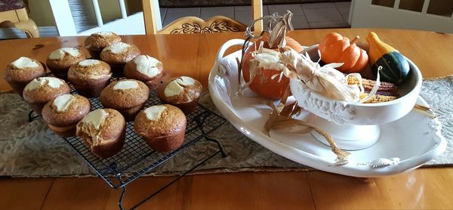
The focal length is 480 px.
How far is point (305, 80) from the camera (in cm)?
73.0
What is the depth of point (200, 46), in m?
1.211
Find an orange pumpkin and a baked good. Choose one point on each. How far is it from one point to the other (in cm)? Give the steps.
Orange pumpkin: at (266, 75), depth ~ 88.2 cm
Baked good: at (161, 127), depth ~ 76.8 cm
Difference in the image plane ~ 19.9 cm
Depth difference = 88.2 - 76.8 = 11.4 cm
Straight-line distance = sqrt(difference in the image plane**2 + depth difference**2) = sqrt(19.9**2 + 11.4**2) = 22.9 cm
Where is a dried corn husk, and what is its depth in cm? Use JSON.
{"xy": [310, 73], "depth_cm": 71.9}
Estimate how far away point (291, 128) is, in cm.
80.2
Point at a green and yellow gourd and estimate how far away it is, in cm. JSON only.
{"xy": [386, 60], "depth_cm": 83.2}
